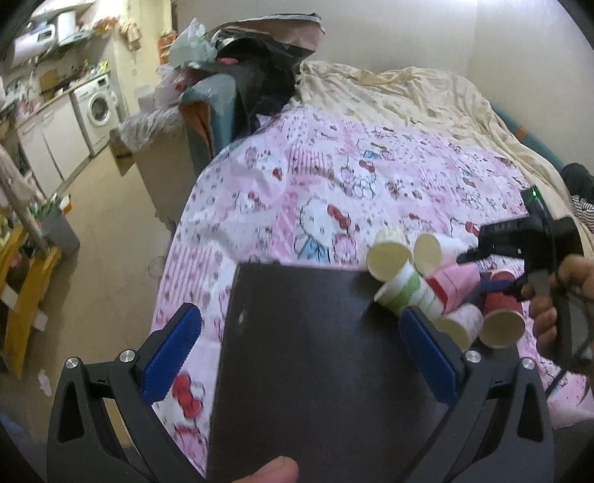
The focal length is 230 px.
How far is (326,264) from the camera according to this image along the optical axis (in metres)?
0.358

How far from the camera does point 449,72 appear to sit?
3.294 ft

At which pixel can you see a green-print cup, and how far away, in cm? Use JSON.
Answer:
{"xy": [407, 291], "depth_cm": 26.3}

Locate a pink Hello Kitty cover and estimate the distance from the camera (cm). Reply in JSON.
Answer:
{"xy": [335, 185], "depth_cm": 48.7}

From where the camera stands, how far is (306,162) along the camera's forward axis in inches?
20.02

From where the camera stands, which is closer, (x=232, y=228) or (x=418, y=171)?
(x=232, y=228)

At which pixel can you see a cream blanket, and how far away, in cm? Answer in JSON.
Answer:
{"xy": [411, 94], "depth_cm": 103.1}

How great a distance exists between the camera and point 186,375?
0.732 ft

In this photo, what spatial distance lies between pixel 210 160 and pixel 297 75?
101.4 centimetres

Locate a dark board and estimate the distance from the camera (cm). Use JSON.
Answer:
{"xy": [317, 359], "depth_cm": 25.7}

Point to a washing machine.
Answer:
[97, 105]

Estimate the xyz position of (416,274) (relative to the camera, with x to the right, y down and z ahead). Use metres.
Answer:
(0.157, 0.044, 0.277)

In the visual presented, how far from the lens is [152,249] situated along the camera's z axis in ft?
3.172

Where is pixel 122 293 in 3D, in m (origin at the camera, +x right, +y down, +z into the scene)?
(-0.783, 0.234, 0.817)

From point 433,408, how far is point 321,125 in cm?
74.4

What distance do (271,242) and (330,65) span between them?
1393mm

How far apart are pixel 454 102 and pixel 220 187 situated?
1.455m

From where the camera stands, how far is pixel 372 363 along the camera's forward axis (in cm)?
25.6

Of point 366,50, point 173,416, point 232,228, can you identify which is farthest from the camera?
point 366,50

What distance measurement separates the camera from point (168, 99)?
60.0 centimetres

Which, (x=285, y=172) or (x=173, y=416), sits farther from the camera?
(x=285, y=172)

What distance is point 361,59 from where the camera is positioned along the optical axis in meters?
1.149
